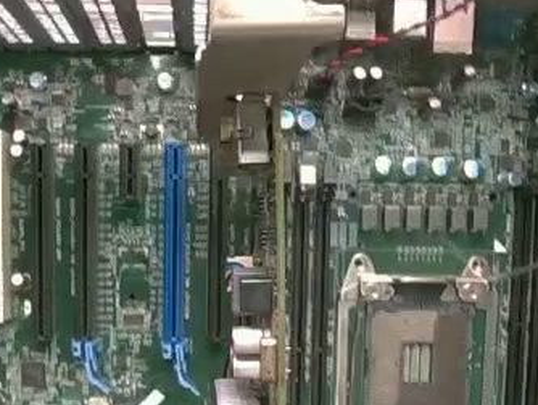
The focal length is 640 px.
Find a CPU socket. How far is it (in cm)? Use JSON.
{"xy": [413, 384], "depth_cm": 30.5}
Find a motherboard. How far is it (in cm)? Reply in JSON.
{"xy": [102, 262], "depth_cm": 30.0}
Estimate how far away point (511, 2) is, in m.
0.277
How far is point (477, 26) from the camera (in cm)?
28.6
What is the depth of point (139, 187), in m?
0.296
